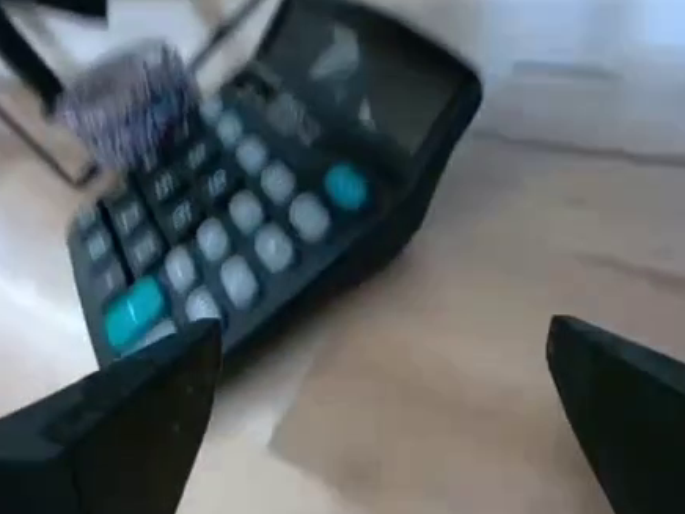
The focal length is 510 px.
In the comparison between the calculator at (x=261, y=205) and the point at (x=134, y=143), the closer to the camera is the calculator at (x=261, y=205).
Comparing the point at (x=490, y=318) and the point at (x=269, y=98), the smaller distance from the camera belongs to the point at (x=490, y=318).
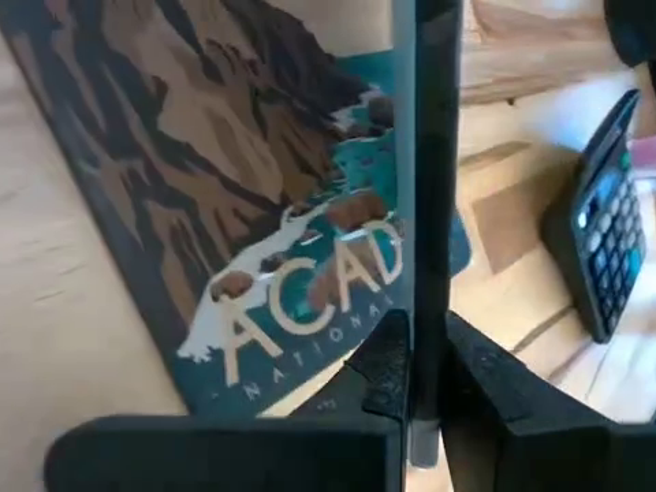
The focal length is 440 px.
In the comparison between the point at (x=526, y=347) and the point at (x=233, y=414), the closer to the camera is the point at (x=233, y=414).
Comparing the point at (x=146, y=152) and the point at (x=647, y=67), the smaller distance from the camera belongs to the point at (x=146, y=152).
